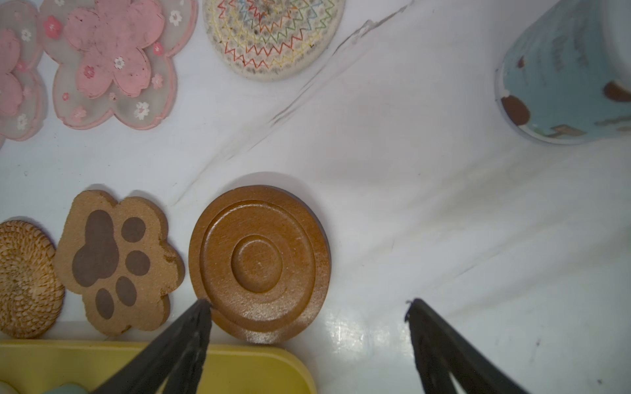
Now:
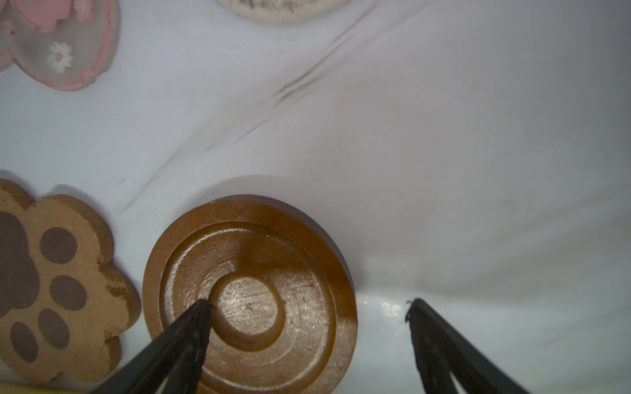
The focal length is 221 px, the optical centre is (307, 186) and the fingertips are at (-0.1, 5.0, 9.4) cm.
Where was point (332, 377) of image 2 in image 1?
[315, 307]
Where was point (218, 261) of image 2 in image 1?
[237, 228]
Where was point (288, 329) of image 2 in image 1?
[284, 275]
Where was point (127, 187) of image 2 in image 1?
[178, 187]
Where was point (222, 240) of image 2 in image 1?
[240, 214]
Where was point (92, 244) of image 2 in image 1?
[155, 226]
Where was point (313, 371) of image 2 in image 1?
[302, 302]
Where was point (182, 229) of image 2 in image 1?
[215, 209]
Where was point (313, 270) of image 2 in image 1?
[299, 229]
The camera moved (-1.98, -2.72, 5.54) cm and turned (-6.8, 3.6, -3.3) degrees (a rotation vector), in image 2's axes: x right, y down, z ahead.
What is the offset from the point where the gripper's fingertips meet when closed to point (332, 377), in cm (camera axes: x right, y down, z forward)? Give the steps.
Same point in image 1: (315, 307)
Lens distortion: small
With the camera's turn undone = (315, 307) rotated by (6.8, -3.6, 3.3) degrees = (295, 275)
Parallax in y = 275 − 377 = -102 px
Pixels from centre = 275 − 186 = 89 px
Depth = (focal length × move down − pixels from centre × move ahead) ÷ parallax = (221 × (-2.72) − 89 × 5.54) ÷ (-102) = (-601.12 − 493.06) ÷ (-102) = -1094.18 ÷ (-102) = 10.7 cm
Right of the camera ≈ 1.2 cm
Down from the camera ≈ 8.7 cm
Offset = (right, down, depth) − fingertips = (1.2, 8.7, 10.7) − (-0.1, 5.0, 9.4) = (1.3, 3.7, 1.3) cm
Between the fingers? no
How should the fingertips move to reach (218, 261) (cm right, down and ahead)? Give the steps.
Same point in image 1: (237, 228)
Lens distortion: small
With the camera's turn undone = (237, 228) rotated by (6.8, -3.6, 3.3) degrees = (221, 197)
Parallax in y = 197 − 261 = -64 px
Pixels from centre = 197 − 186 = 11 px
Depth = (focal length × move down − pixels from centre × move ahead) ÷ parallax = (221 × (-2.72) − 11 × 5.54) ÷ (-64) = (-601.12 − 60.94) ÷ (-64) = -662.06 ÷ (-64) = 10.3 cm
Right of the camera ≈ -4.2 cm
Down from the camera ≈ 3.3 cm
Offset = (right, down, depth) − fingertips = (-4.2, 3.3, 10.3) − (-0.1, 5.0, 9.4) = (-4.1, -1.7, 0.9) cm
Between the fingers? no
